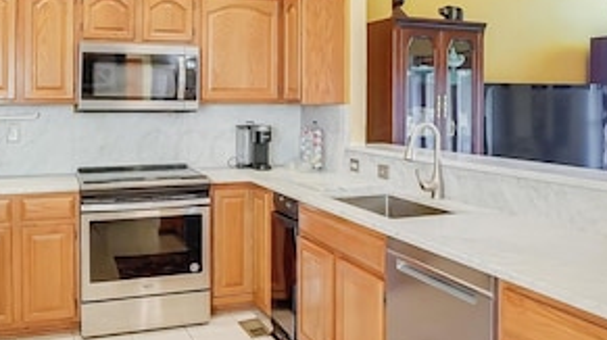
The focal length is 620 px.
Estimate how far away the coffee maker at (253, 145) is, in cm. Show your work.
Edges: (253, 122), (253, 168)
Real size ≈ 33.5 cm
Size in pixels = 168 − 122 = 46 px
Distance from the camera = focal length × real size ÷ size in pixels = 620 × 33.5 ÷ 46 = 451.5 cm
